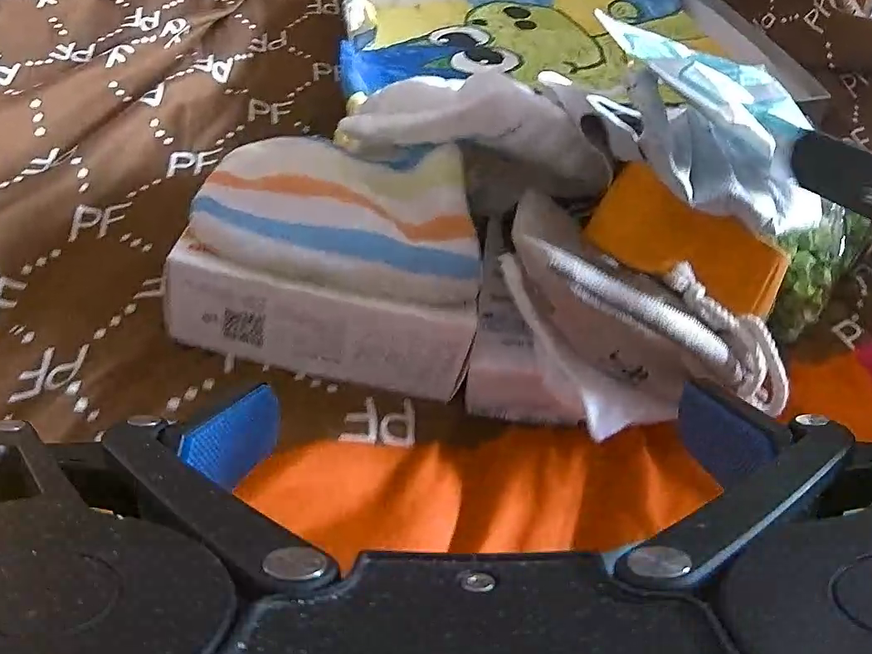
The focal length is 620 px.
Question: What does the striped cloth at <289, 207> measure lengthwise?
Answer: ~11.5 centimeters.

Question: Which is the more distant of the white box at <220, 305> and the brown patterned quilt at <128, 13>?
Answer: The brown patterned quilt.

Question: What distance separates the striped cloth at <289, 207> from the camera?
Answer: ~23.7 centimeters.

